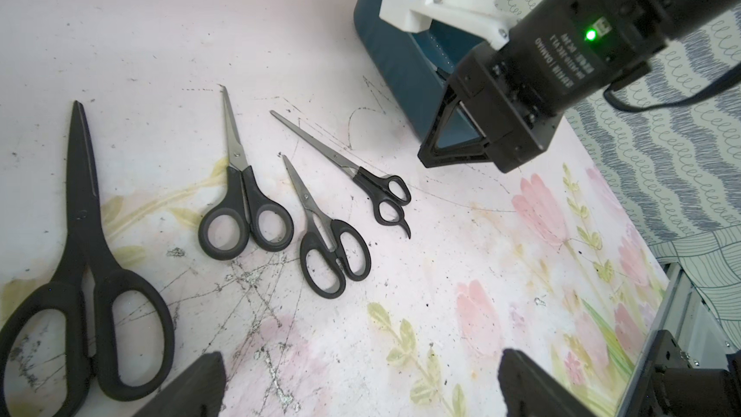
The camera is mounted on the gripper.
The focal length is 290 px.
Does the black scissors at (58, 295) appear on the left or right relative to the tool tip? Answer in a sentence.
Compared with the jaws, the black scissors at (58, 295) is off to the left.
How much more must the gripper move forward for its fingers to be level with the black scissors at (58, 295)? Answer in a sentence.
For the fingertips to be even with the black scissors at (58, 295), the arm must advance 2.0 in.
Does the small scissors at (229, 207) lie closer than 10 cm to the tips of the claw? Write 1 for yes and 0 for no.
0
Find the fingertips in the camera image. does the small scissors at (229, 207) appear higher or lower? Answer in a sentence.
In the camera image, the small scissors at (229, 207) appears higher than the fingertips.
